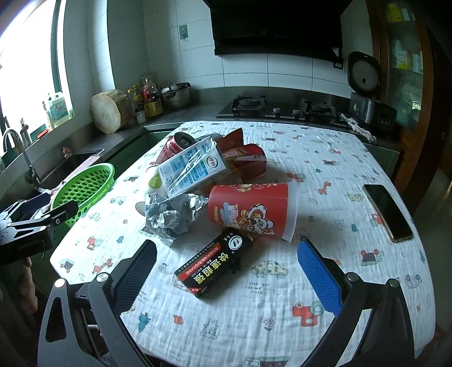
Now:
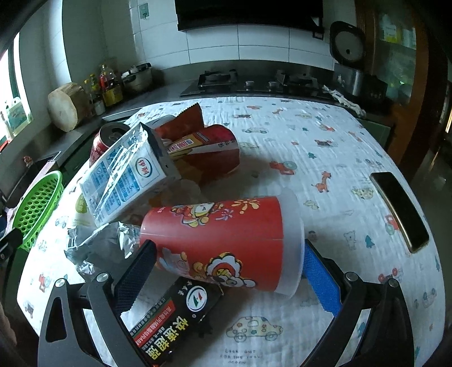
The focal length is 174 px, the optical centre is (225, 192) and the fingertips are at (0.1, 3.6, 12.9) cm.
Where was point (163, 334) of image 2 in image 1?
[210, 264]
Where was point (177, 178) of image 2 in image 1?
[229, 172]
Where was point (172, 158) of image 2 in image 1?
[226, 161]
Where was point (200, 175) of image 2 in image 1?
[241, 175]
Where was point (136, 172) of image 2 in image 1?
[207, 164]
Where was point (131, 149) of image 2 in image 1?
[204, 150]
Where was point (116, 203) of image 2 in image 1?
[189, 181]
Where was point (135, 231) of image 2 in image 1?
[203, 197]
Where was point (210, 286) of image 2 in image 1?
[244, 235]
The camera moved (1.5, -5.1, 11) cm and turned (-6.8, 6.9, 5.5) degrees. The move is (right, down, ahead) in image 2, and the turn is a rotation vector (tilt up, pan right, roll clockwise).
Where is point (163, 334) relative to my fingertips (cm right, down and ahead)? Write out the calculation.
Same point in image 1: (210, 264)
Lens distortion: too large to triangulate
Depth by eye ≈ 10.4 cm
Right of the camera ≈ -5.2 cm
Down from the camera ≈ 12.0 cm
Offset = (right, down, depth) - fingertips = (-5.2, 12.0, 10.4) - (0.1, 3.6, 12.9) = (-5.3, 8.4, -2.5) cm
Between the fingers? no
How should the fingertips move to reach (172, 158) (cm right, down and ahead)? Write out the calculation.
Same point in image 1: (226, 161)
Lens distortion: too large to triangulate
Depth by eye ≈ 19.7 cm
Right of the camera ≈ -6.2 cm
Down from the camera ≈ -4.0 cm
Offset = (right, down, depth) - fingertips = (-6.2, -4.0, 19.7) - (0.1, 3.6, 12.9) = (-6.3, -7.6, 6.8) cm
Between the fingers? no
